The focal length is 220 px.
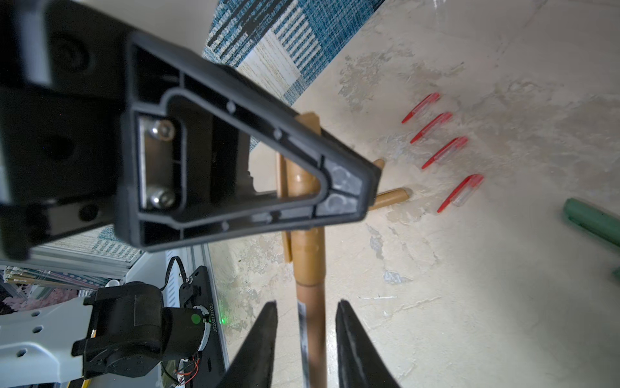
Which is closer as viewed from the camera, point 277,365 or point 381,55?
point 277,365

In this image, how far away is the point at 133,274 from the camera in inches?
22.00

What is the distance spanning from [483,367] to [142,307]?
345 mm

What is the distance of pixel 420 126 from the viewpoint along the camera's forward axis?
280mm

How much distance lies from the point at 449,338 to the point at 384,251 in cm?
8.7

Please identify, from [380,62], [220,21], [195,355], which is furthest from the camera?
[220,21]

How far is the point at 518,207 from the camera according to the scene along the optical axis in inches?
7.72

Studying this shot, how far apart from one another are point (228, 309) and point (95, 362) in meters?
0.152

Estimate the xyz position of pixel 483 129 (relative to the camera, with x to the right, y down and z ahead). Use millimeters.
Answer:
(193, -62, 237)

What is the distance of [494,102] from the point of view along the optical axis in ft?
0.793

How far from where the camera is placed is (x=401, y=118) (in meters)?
0.300

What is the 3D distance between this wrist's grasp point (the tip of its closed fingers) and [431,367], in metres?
0.170

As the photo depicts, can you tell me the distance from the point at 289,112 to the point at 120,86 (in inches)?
1.96

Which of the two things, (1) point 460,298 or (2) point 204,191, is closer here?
(2) point 204,191

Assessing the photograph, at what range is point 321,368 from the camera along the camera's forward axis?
95 millimetres

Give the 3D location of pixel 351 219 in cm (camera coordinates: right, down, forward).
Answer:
(1.4, 0.8, 6.9)

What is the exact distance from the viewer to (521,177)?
0.667 ft

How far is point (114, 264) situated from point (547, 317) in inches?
31.45

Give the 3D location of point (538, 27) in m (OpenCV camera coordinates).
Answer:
(0.262, -0.173, 0.247)

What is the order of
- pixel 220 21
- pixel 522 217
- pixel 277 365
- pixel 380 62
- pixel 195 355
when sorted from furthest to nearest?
pixel 220 21
pixel 380 62
pixel 195 355
pixel 277 365
pixel 522 217

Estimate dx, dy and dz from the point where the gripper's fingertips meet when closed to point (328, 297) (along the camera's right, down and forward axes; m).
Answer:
(0.027, 0.069, 0.166)

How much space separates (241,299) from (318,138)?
332mm

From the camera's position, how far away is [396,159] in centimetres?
28.0

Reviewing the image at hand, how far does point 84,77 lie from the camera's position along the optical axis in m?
0.056

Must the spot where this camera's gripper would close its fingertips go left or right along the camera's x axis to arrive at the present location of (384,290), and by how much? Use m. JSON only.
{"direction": "right", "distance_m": 0.083}

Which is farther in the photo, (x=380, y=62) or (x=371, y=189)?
(x=380, y=62)

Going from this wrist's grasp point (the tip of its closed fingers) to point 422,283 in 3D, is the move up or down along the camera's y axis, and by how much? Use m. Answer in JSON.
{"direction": "down", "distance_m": 0.035}
